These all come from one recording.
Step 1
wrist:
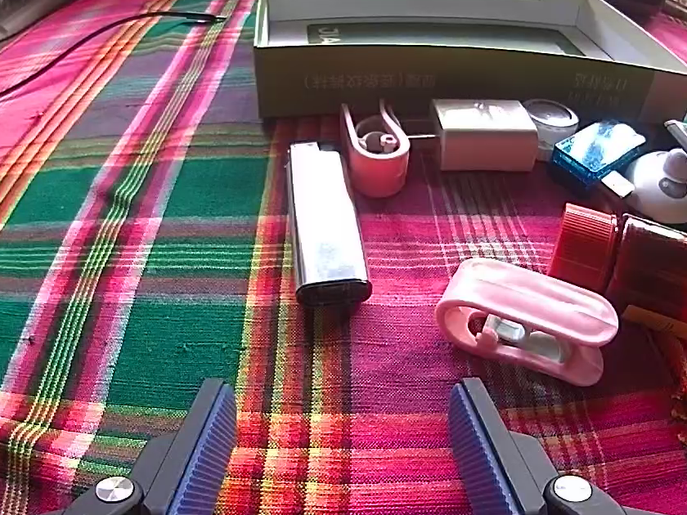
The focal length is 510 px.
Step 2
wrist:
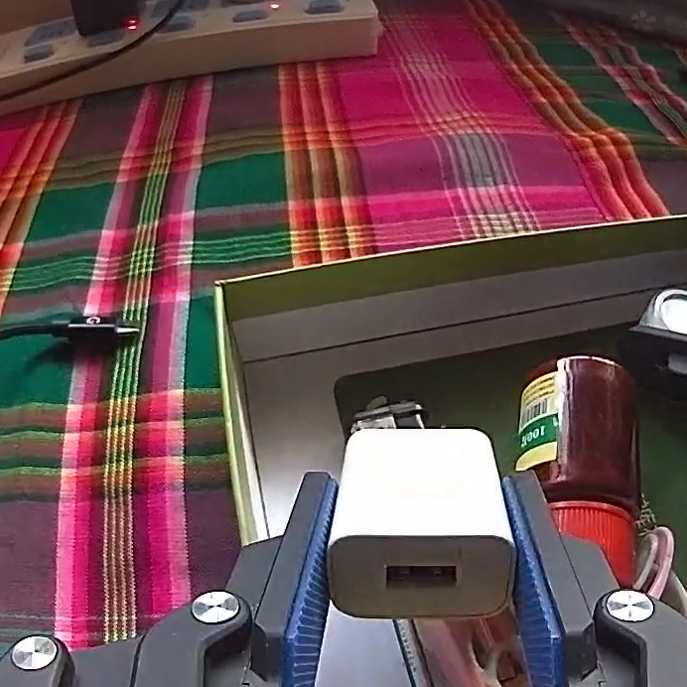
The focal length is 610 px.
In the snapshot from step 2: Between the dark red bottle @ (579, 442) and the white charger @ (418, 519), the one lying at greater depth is the dark red bottle.
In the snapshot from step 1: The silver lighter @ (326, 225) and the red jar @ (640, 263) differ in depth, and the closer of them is the red jar.
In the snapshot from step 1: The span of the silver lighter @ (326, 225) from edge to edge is two centimetres.
